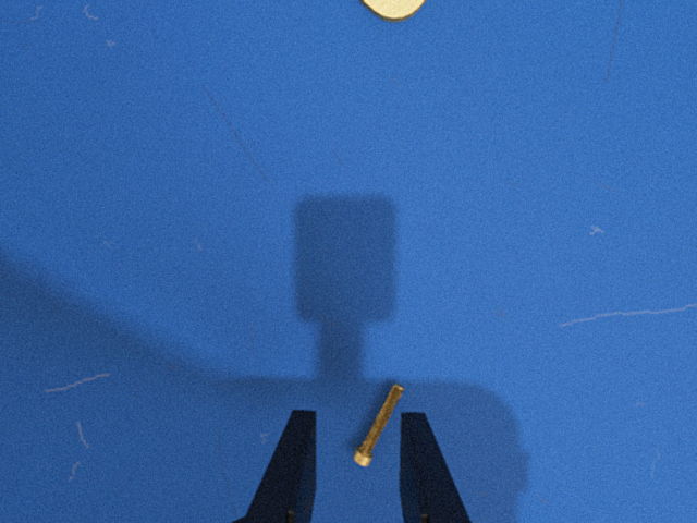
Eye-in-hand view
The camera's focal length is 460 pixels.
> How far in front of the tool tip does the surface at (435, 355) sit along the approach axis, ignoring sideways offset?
2.8 cm
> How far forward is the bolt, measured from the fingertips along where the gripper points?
2.4 cm
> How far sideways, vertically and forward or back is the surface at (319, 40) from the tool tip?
left: 1.2 cm, up: 11.6 cm, forward: 3.0 cm
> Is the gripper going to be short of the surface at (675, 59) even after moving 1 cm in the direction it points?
yes
